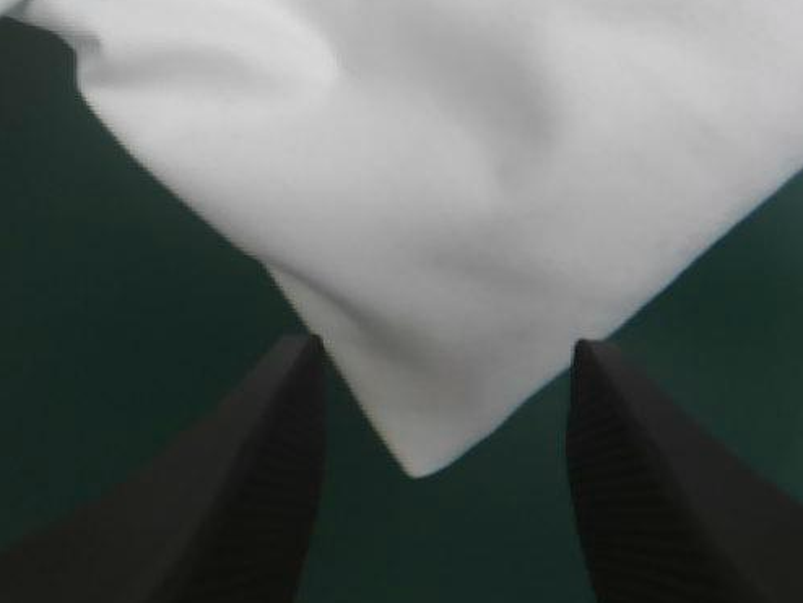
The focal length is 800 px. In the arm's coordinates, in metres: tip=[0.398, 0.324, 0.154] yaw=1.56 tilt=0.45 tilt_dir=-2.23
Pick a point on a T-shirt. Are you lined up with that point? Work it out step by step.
T-shirt: pixel (455, 93)
Spot straight below the gripper: (515, 329)
Offset right in the picture ≈ -0.012 m
Offset up in the picture ≈ 0.047 m
Picture right, in the arm's axes = (cos(yaw), sin(yaw)) = (cos(1.56), sin(1.56)) = (0.011, 1.000)
Picture up, in the arm's axes = (-sin(yaw), cos(yaw)) = (-1.000, 0.011)
Move = offset right × picture right + offset up × picture up = -0.012 × (0.011, 1.000) + 0.047 × (-1.000, 0.011) = (-0.047, -0.011) m
Goal = tip + move = (0.398, 0.324) + (-0.047, -0.011) = (0.351, 0.313) m
Length of the move = √((-0.047)² + (-0.011)²) = 0.048 m
Lined up (within 0.02 m)? 0.048 ≥ 0.02, so no
